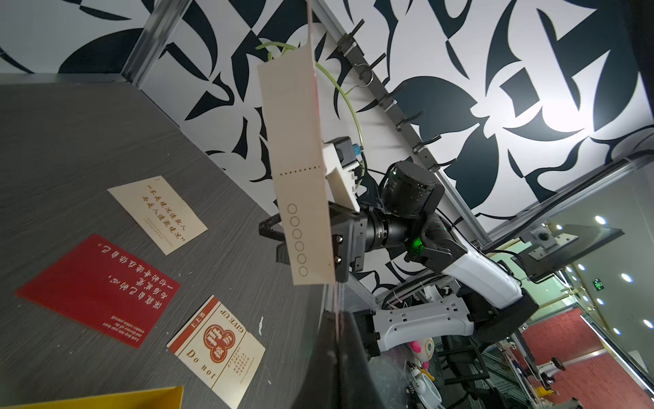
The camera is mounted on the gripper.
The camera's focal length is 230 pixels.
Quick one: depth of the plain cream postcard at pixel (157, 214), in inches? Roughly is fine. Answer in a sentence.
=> Seen from the camera, the plain cream postcard at pixel (157, 214) lies at a depth of 17 inches.
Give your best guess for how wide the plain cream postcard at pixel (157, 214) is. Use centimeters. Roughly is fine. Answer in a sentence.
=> A gripper closing on the plain cream postcard at pixel (157, 214) needs an opening of about 10 centimeters.
